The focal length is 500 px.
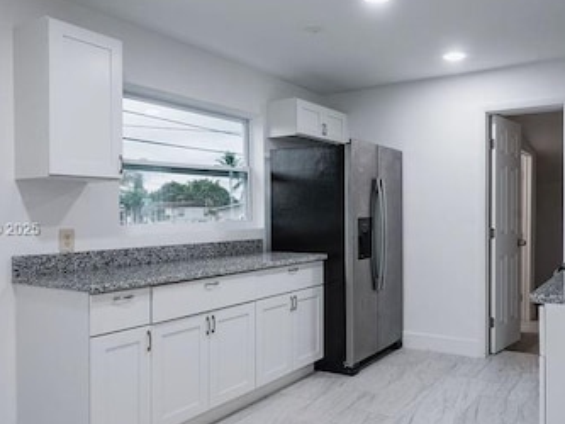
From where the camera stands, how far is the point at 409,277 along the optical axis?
173 inches

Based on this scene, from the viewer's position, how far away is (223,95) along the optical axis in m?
3.95

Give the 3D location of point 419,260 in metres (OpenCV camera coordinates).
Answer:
(1.25, 0.44, 4.34)

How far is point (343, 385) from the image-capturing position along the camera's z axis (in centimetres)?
349

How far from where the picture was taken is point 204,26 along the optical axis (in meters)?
3.33

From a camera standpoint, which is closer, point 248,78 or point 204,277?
point 204,277

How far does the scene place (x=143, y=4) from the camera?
3.03 m

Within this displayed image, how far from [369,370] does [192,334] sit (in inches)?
64.6

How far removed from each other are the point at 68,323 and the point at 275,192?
6.90 ft

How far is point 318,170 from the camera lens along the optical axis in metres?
3.92

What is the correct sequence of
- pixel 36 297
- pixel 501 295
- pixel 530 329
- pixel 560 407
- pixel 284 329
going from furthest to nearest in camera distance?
pixel 530 329 → pixel 501 295 → pixel 284 329 → pixel 36 297 → pixel 560 407

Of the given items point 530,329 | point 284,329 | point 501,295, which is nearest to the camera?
point 284,329

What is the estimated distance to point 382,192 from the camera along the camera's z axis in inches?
160

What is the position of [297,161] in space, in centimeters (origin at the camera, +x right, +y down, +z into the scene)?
(15, -40, 407)

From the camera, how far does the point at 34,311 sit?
8.72ft

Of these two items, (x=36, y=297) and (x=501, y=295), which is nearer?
(x=36, y=297)

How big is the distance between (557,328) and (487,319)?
2.46 m

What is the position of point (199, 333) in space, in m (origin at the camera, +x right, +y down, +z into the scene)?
(-0.44, 0.67, 2.83)

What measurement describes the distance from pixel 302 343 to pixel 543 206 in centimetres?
386

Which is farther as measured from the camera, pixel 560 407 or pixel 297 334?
pixel 297 334

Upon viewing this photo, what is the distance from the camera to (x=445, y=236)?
419 cm

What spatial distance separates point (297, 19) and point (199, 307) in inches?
72.2

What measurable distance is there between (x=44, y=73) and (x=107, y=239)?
984 mm
